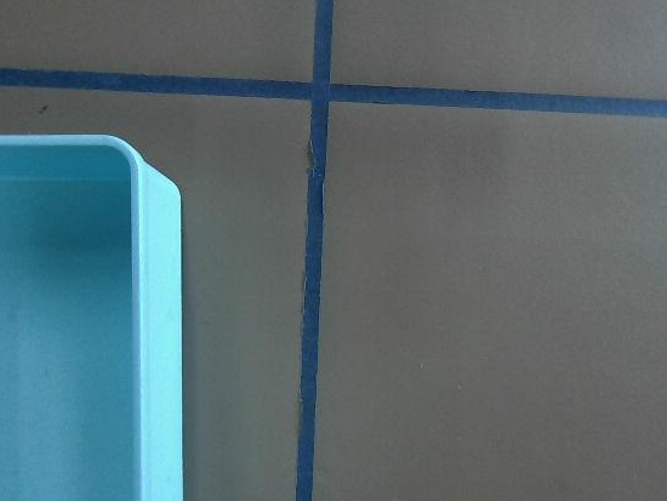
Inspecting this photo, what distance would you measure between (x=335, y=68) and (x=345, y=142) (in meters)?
0.044

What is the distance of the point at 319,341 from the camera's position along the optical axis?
33.8cm

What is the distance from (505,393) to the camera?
34.1cm

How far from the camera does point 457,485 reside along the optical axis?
1.126 feet

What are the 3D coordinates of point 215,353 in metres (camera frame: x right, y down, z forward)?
(-0.071, 0.062, 0.337)

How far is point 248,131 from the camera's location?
33.1 centimetres

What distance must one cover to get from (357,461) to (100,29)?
298 mm

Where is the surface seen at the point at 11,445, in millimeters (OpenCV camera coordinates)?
(-191, 116, 334)

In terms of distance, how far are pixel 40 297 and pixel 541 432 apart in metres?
0.311

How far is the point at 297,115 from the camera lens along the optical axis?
0.331 metres

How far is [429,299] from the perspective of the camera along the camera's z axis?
1.108 feet

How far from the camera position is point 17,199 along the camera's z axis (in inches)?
12.93

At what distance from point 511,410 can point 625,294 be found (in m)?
0.100

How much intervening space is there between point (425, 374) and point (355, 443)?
6.0 cm

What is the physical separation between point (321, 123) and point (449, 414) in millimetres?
192

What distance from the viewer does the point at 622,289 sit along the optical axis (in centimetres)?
33.9

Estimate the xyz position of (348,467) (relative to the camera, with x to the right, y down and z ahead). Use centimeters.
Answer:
(0.9, 13.3, 34.2)

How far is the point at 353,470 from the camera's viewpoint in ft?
1.121
